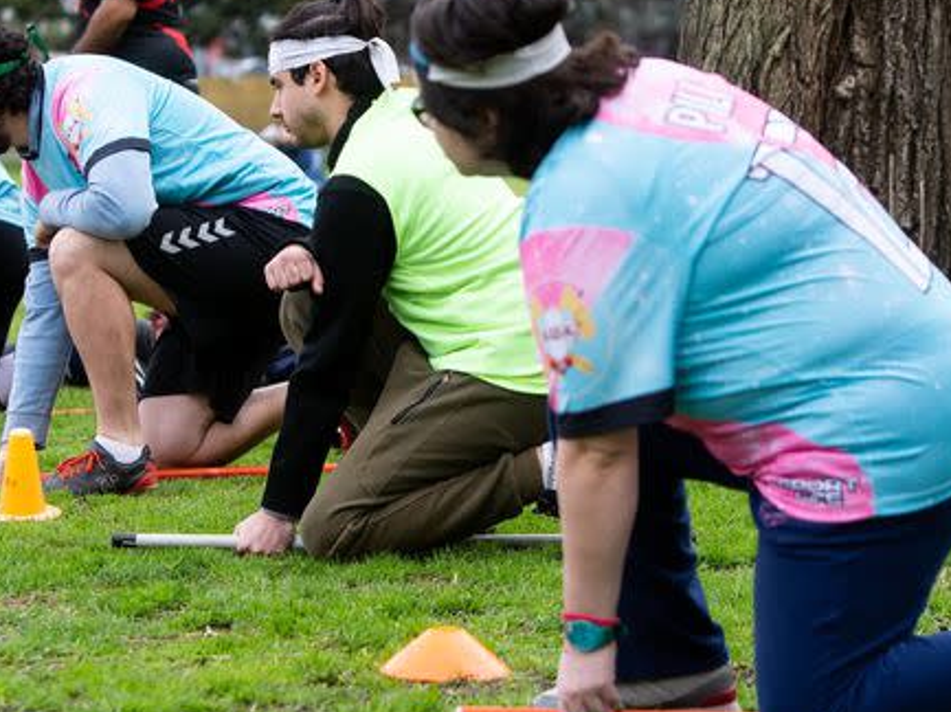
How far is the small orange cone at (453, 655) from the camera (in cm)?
407.4
